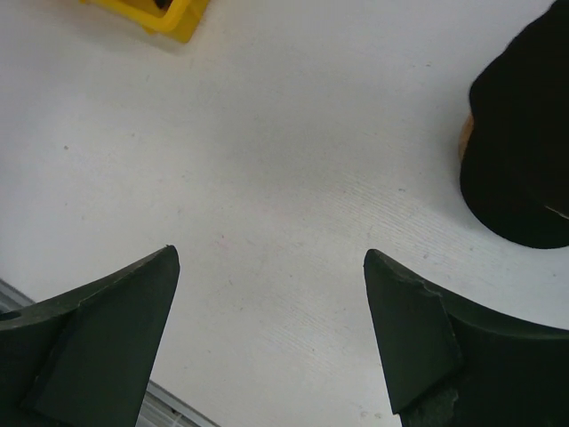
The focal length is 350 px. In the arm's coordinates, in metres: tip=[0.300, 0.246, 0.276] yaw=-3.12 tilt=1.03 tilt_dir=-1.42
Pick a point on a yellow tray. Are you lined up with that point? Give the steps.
Yellow tray: pixel (179, 21)
Spot straight below the gripper: (328, 262)
Error right in the picture ≈ -0.170 m
Error up in the picture ≈ 0.287 m
Picture right, in the arm's axes = (cos(yaw), sin(yaw)) = (cos(-3.12), sin(-3.12)) = (-1.000, -0.022)
Picture up, in the arm's axes = (-sin(yaw), cos(yaw)) = (0.022, -1.000)
Move = error right × picture right + error up × picture up = -0.170 × (-1.000, -0.022) + 0.287 × (0.022, -1.000) = (0.176, -0.283) m
Goal = tip + move = (0.300, 0.246) + (0.176, -0.283) = (0.476, -0.037) m
Distance to move = √(0.176² + (-0.283)²) = 0.333 m
Lined up (within 0.02 m)? 0.333 ≥ 0.02, so no
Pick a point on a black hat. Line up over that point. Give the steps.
Black hat: pixel (514, 173)
Spot straight below the gripper: (328, 262)
Error right in the picture ≈ 0.150 m
Error up in the picture ≈ 0.065 m
Picture right, in the arm's axes = (cos(yaw), sin(yaw)) = (cos(-3.12), sin(-3.12)) = (-1.000, -0.022)
Picture up, in the arm's axes = (-sin(yaw), cos(yaw)) = (0.022, -1.000)
Move = error right × picture right + error up × picture up = 0.150 × (-1.000, -0.022) + 0.065 × (0.022, -1.000) = (-0.149, -0.068) m
Goal = tip + move = (0.300, 0.246) + (-0.149, -0.068) = (0.151, 0.178) m
Distance to move = √((-0.149)² + (-0.068)²) = 0.164 m
Lined up before moving (within 0.02 m)? 0.164 ≥ 0.02, so no
